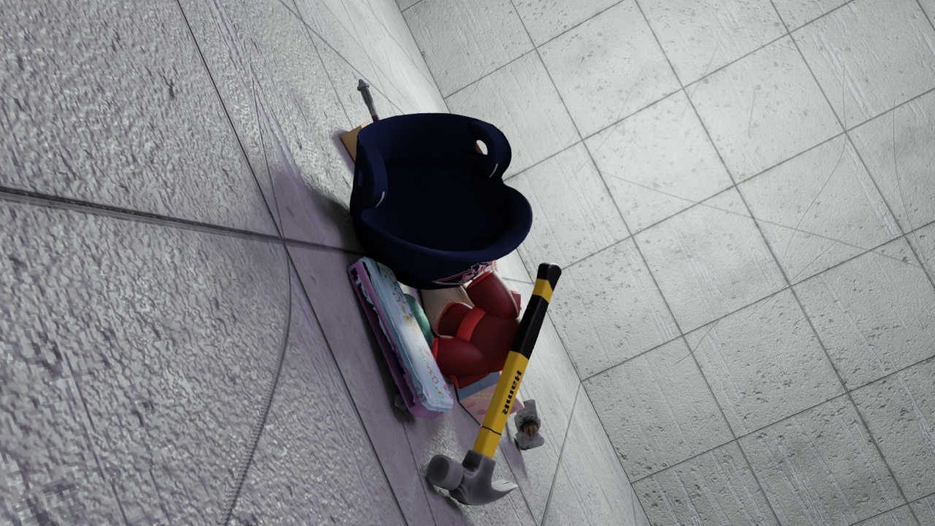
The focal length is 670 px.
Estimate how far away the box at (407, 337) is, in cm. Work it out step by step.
Opposite edges: (361, 258), (436, 417)
Physical size across the view ≈ 21.4 cm
Size in the image = √((436 - 361)² + (417 - 258)²) = 176 px
Distance = focal length × physical size / size in the image = 670 × 21.4 / 176 = 81.5 cm
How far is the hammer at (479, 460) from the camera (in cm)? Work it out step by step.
Opposite edges: (560, 268), (436, 488)
Physical size across the view ≈ 31.9 cm
Size in the image = √((560 - 436)² + (488 - 268)²) = 253 px
Distance = focal length × physical size / size in the image = 670 × 31.9 / 253 = 84.5 cm
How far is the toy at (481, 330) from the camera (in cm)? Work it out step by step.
Opposite edges: (439, 369), (519, 294)
Physical size across the view ≈ 15.5 cm
Size in the image = √((519 - 439)² + (369 - 294)²) = 110 px
Distance = focal length × physical size / size in the image = 670 × 15.5 / 110 = 94.4 cm
